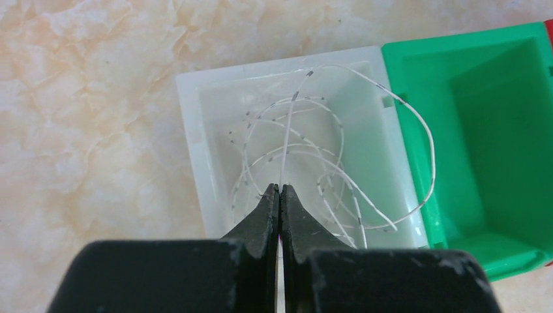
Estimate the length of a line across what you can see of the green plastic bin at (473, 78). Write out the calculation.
Physical size ≈ 17.3 cm
Edges: (465, 34), (499, 278)
Size in the image = sqrt((499 - 465)^2 + (278 - 34)^2) = 246 px
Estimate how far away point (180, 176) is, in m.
0.219
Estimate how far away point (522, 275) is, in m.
0.254
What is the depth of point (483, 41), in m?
0.180
